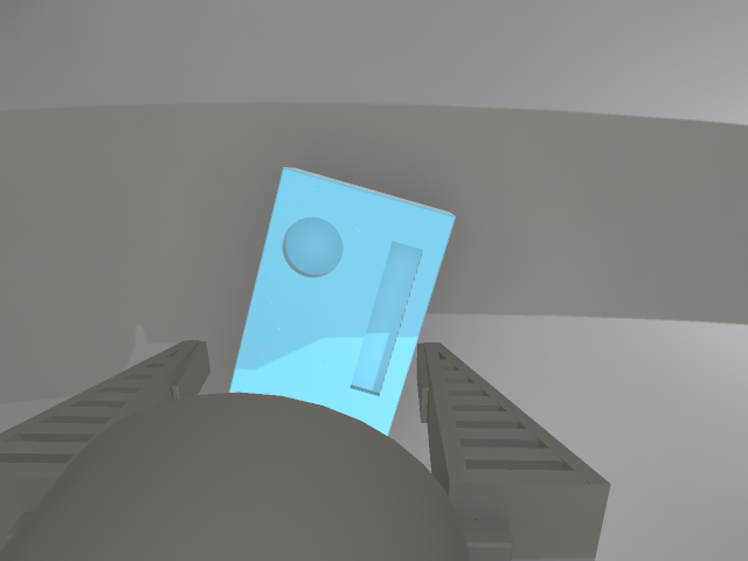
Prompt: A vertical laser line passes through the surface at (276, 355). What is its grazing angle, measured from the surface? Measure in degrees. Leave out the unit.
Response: 90

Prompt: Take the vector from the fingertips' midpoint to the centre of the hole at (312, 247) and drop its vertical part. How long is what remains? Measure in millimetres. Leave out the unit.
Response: 28

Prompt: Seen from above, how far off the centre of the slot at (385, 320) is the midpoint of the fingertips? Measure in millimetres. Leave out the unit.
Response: 21

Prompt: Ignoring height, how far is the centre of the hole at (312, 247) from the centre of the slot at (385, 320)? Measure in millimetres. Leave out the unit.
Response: 37

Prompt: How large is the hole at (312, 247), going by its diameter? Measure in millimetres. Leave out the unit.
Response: 22

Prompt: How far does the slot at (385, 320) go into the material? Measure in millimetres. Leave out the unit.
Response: 3

